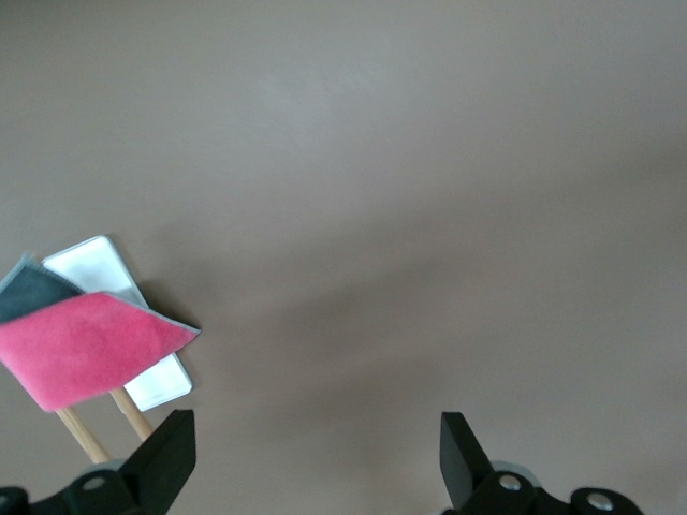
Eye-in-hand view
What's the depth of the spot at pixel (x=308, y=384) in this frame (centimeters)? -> I'd say 58.6 centimeters.
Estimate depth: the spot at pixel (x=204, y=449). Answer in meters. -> It's 0.607 meters away.
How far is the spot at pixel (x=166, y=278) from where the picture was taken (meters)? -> 0.544 meters, roughly.
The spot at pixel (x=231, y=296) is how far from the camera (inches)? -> About 21.7 inches from the camera.
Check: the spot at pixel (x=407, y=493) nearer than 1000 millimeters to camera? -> yes
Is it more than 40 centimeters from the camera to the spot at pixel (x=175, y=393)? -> yes
